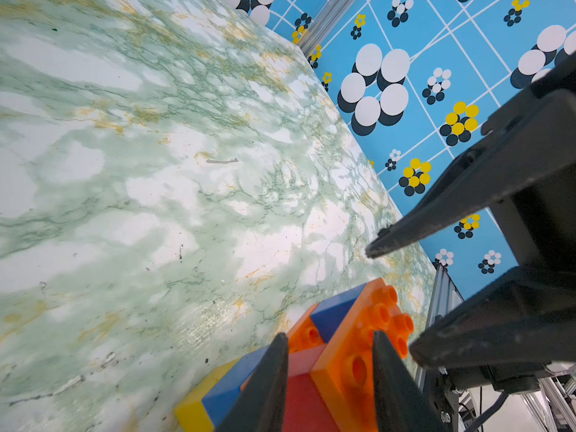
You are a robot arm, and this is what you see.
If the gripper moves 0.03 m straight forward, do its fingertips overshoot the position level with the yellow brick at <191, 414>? Yes.
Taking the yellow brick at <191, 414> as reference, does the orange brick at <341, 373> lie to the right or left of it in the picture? Right.
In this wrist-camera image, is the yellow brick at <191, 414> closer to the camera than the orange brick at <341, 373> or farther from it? Farther.
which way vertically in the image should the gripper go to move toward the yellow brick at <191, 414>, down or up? Down.
